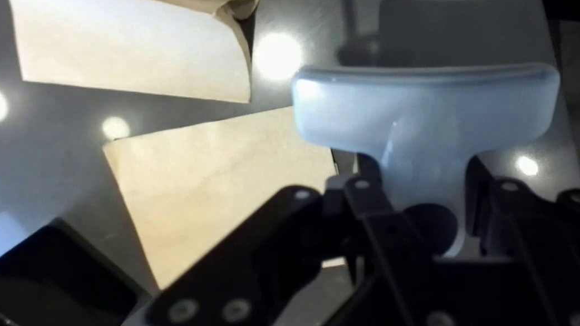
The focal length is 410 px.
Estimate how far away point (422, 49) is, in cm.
26.9
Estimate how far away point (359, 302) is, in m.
0.084
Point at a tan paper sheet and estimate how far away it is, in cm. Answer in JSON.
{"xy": [103, 38], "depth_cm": 27.7}
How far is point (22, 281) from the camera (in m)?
0.281
